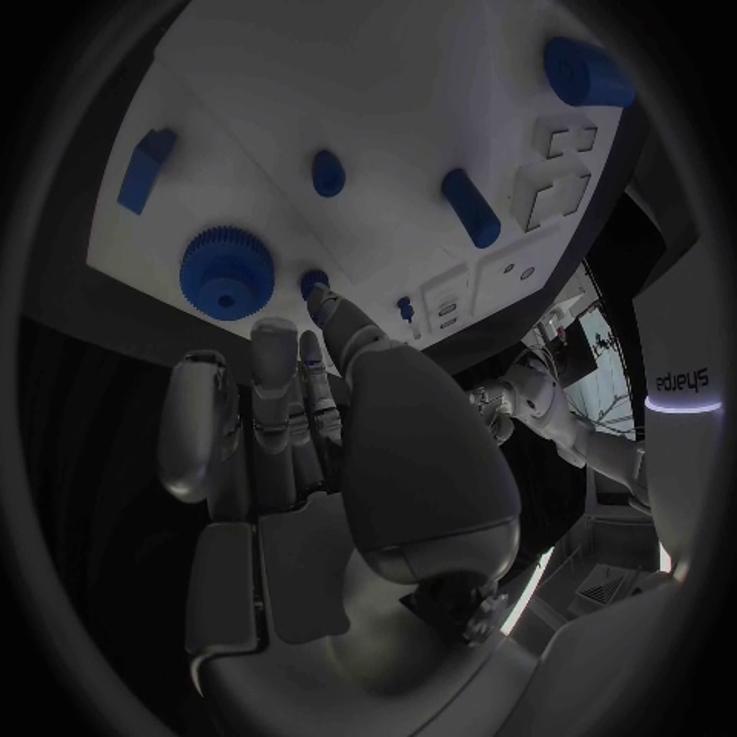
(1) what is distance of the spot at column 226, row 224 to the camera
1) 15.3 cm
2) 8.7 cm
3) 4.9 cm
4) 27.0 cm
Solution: 2)
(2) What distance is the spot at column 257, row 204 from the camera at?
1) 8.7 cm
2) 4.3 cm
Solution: 1)
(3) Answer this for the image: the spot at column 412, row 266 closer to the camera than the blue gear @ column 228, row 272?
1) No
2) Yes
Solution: 1)
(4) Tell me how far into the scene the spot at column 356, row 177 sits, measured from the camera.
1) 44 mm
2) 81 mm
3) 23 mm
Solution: 2)
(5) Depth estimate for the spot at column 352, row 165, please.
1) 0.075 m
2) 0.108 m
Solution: 1)
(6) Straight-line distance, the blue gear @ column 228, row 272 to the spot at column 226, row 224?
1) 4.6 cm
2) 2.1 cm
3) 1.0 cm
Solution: 2)
